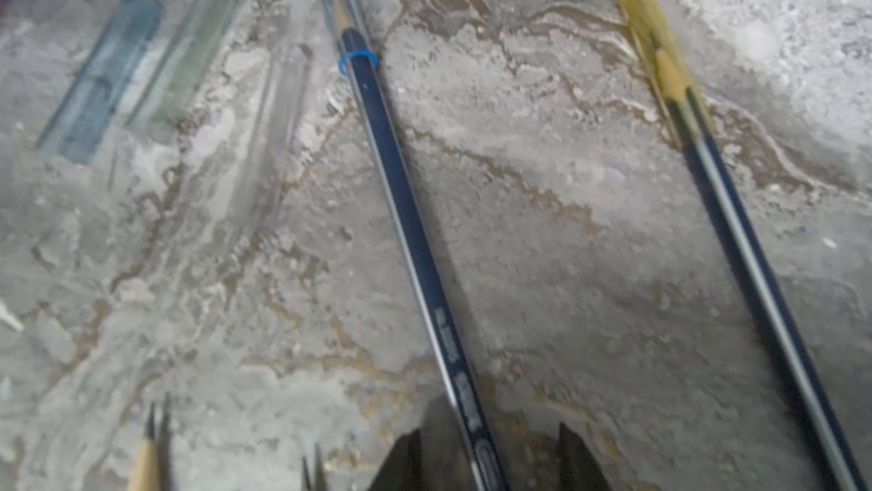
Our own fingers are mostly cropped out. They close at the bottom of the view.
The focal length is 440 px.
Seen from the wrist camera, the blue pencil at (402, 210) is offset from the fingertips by 2.3cm left.
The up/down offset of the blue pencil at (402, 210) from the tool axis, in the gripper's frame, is 3.9cm up.
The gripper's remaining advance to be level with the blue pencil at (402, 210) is 3.6cm.
